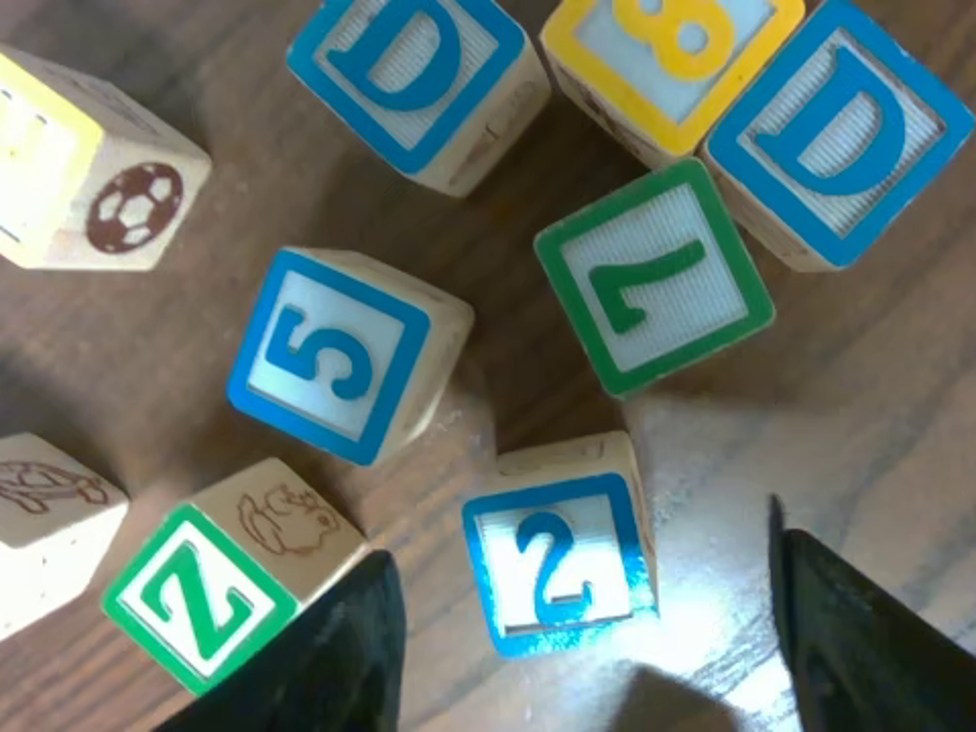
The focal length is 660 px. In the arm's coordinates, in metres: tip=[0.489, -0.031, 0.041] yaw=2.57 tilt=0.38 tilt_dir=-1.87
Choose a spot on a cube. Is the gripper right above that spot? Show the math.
Cube: at (25, 511)
Where the gripper would land: (583, 559)
Offset right in the image ~ -0.116 m
Offset up in the image ~ 0.001 m
Image right, in the arm's axes = (cos(yaw), sin(yaw)) = (cos(2.57), sin(2.57)) = (-0.841, 0.541)
Image up, in the arm's axes = (-sin(yaw), cos(yaw)) = (-0.541, -0.841)
Move = offset right * image right + offset up * image up = -0.116 * (-0.841, 0.541) + 0.001 * (-0.541, -0.841) = (0.097, -0.064) m
Target = tip + move = (0.489, -0.031) + (0.097, -0.064) = (0.586, -0.095) m
Length of the move = sqrt(0.097**2 + (-0.064)**2) = 0.116 m
Lined up (within 0.02 m)? 0.116 >= 0.02, so no
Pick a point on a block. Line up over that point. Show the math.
Block: at (844, 131)
Where the gripper would land: (583, 559)
Offset right in the image ~ 0.040 m
Offset up in the image ~ 0.071 m
Image right, in the arm's axes = (cos(yaw), sin(yaw)) = (cos(2.57), sin(2.57)) = (-0.841, 0.541)
Image up, in the arm's axes = (-sin(yaw), cos(yaw)) = (-0.541, -0.841)
Move = offset right * image right + offset up * image up = 0.040 * (-0.841, 0.541) + 0.071 * (-0.541, -0.841) = (-0.072, -0.038) m
Target = tip + move = (0.489, -0.031) + (-0.072, -0.038) = (0.417, -0.069) m
Length of the move = sqrt((-0.072)**2 + (-0.038)**2) = 0.081 m
Lined up already (within 0.02 m)? 0.081 >= 0.02, so no
